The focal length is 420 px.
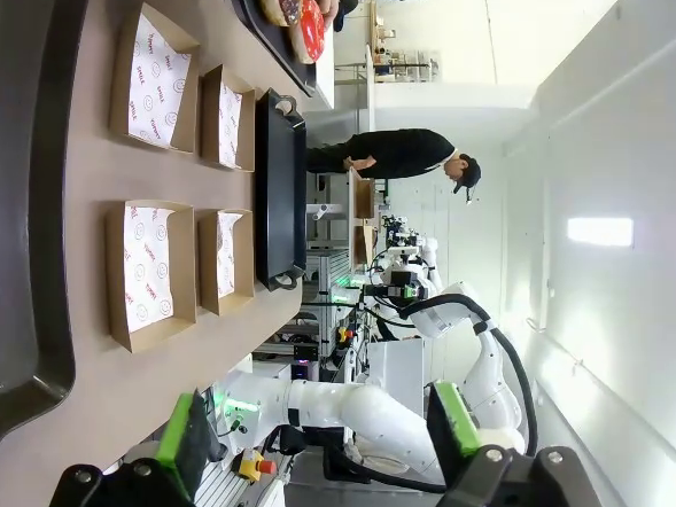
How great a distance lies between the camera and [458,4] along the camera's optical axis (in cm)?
398.2

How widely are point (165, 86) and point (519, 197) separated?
457.1cm

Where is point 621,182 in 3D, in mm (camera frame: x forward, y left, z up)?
(2296, -1890, 474)

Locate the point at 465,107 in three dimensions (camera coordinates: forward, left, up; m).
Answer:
(4.071, -1.346, 1.545)

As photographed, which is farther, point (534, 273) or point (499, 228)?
point (499, 228)

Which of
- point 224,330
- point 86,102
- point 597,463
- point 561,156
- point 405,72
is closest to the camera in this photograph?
point 86,102

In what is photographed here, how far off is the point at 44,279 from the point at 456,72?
460.5 centimetres

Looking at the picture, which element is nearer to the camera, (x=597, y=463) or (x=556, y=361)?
(x=597, y=463)

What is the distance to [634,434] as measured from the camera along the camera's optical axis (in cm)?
195.6

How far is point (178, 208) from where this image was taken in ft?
1.513

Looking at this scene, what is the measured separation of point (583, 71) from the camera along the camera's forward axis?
2.635 meters

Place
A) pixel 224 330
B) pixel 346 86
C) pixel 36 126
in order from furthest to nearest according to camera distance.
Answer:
pixel 346 86 > pixel 224 330 > pixel 36 126

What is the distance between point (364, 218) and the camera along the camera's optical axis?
7.857 ft

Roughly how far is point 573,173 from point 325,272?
2.241 meters

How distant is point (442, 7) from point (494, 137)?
163.1cm

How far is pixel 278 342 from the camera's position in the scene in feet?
8.417

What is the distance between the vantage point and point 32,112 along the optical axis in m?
0.243

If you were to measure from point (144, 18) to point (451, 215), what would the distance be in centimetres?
465.9

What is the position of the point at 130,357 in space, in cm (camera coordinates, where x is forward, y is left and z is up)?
(38.6, 21.6, -10.8)

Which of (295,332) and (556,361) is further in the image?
(556,361)

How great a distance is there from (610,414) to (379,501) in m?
2.414

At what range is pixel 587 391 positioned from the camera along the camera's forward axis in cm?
268.3

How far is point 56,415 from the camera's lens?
0.273m
